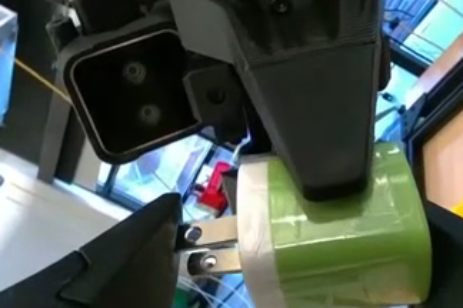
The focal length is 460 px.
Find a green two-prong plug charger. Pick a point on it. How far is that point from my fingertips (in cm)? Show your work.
Where the fingertips would meet: pixel (291, 216), depth ~ 11.0 cm
Green two-prong plug charger: pixel (337, 253), depth ~ 8.5 cm
Ahead = object depth - fingertip depth = 8.5 - 11.0 = -2.5 cm
Right of the fingertips ~ 0.6 cm
Down from the fingertips ~ 0.2 cm
Distance = sqrt(ahead**2 + right**2 + down**2) = sqrt((-2.5)**2 + 0.6**2 + 0.2**2) = 2.6 cm
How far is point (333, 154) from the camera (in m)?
0.086
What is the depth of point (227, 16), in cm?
11.6
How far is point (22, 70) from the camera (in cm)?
370.1
